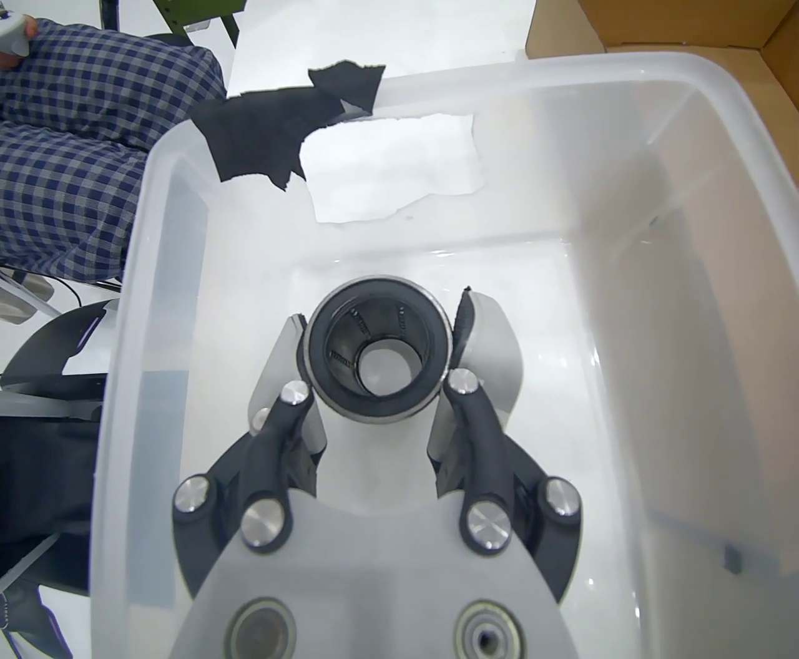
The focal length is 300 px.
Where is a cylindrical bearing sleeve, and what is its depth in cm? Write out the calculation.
Location: (374, 403)
Edge pixels: (302, 352), (450, 347)
Apparent span = sqrt((450 - 302)^2 + (352 - 347)^2) = 148 px
Real span: about 5.1 cm
Distance = focal length * real span / apparent span = 300 * 5.1 / 148 = 10.3 cm
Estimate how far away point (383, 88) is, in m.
0.09
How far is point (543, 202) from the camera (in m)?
0.15
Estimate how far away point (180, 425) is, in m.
0.10
